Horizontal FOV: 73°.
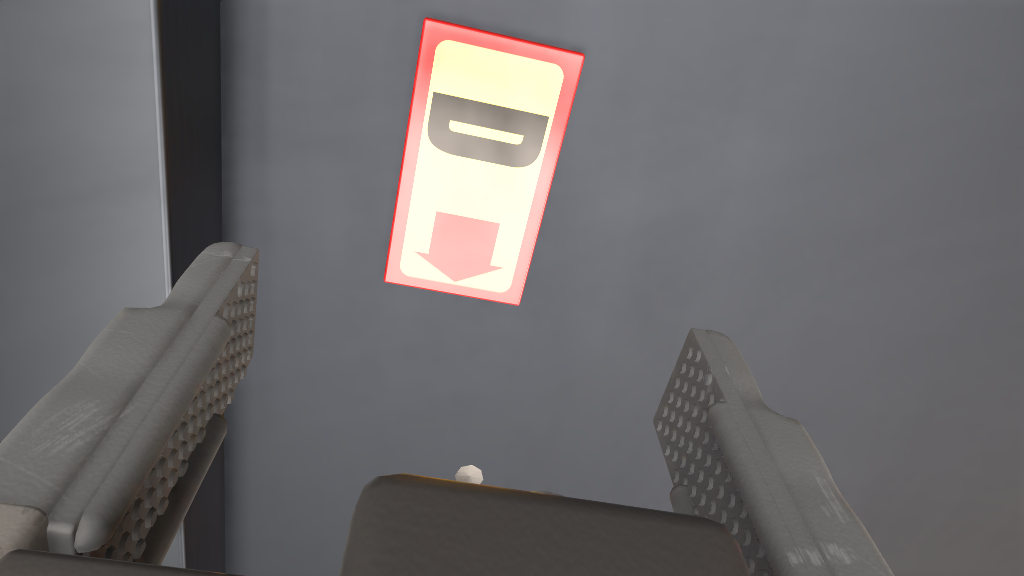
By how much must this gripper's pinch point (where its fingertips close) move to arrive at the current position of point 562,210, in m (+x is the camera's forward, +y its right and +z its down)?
(0.107, 0.028, -0.042)

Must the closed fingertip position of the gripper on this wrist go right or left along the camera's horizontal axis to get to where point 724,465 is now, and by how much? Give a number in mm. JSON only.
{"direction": "right", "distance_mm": 49}

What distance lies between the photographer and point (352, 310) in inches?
11.14

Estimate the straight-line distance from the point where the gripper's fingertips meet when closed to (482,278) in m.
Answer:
0.117

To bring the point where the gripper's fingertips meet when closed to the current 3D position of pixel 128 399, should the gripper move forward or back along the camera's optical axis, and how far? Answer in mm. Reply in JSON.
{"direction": "back", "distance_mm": 60}

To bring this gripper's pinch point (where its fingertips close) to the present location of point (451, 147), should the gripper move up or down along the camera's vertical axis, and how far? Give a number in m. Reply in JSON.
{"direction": "up", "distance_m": 0.062}

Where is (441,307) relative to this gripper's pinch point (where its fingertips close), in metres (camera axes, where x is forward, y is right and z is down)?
(0.126, -0.020, -0.004)

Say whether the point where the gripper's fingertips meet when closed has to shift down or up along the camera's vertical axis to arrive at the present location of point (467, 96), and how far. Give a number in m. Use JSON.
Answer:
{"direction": "up", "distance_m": 0.078}

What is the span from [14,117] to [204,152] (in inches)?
2.06

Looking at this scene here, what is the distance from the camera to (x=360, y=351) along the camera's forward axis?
293 mm

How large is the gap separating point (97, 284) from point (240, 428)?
0.113 m

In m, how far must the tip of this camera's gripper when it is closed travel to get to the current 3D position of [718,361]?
0.054

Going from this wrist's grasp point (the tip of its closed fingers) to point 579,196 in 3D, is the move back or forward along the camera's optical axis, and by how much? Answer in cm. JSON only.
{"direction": "forward", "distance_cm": 10.5}

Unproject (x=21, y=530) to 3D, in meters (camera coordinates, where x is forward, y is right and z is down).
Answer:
(0.076, -0.053, 0.026)

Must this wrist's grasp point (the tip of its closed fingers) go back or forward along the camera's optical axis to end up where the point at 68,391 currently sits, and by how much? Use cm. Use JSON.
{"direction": "back", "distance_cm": 6.1}

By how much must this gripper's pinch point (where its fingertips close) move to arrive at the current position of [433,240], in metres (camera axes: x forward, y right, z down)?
(0.107, -0.021, -0.030)

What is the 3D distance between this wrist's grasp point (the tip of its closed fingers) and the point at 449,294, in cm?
12.5

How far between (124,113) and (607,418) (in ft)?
0.727

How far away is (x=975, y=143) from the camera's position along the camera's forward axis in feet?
0.845

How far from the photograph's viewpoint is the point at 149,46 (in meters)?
0.184
